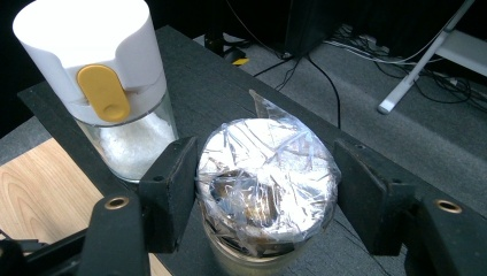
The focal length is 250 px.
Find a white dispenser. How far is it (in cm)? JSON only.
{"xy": [86, 38], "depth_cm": 10.6}
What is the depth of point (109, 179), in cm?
20.8
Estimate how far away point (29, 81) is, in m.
1.03
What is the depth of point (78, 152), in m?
0.22
